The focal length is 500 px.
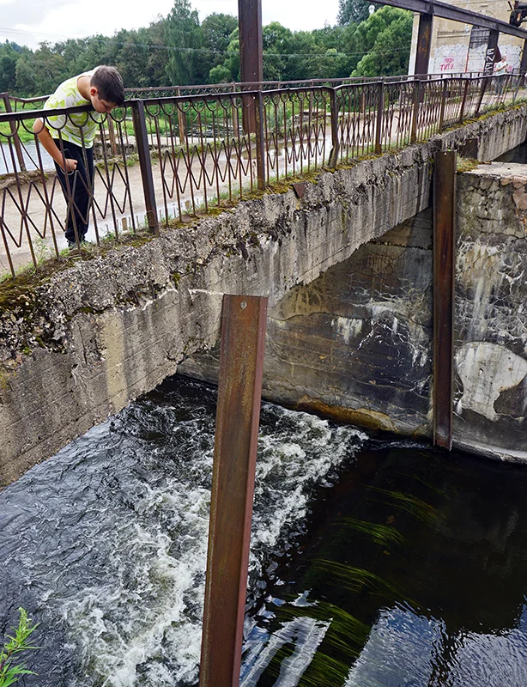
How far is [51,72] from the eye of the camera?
35469mm

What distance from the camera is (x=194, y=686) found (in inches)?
186

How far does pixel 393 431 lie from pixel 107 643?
5.08 meters

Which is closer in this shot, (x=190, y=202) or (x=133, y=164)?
(x=190, y=202)

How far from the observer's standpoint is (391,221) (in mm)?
6355

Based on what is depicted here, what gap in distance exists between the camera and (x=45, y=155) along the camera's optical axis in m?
12.9

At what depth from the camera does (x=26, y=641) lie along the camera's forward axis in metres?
5.10

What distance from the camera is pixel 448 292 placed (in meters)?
6.98

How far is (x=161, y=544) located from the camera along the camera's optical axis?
6145 millimetres

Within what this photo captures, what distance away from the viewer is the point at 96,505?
6723 millimetres

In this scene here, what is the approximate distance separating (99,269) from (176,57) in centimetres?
3425

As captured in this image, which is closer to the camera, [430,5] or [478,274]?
[478,274]

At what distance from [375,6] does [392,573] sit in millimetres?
46072

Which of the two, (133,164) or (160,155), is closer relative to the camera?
(160,155)

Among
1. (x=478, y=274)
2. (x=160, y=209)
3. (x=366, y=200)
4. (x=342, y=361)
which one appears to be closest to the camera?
(x=160, y=209)

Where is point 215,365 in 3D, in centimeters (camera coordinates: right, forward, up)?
(-90, 955, -41)

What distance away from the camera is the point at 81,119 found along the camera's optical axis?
3.05 m

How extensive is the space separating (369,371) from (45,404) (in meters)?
5.98

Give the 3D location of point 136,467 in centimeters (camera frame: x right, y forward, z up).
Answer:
(-189, 751, -185)

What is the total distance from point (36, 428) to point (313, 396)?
632cm

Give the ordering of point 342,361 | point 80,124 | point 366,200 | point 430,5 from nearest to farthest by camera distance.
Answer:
point 80,124, point 366,200, point 342,361, point 430,5

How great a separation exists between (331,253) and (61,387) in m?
3.46

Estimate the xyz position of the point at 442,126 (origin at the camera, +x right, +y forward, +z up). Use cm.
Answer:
(278, 784, 337)
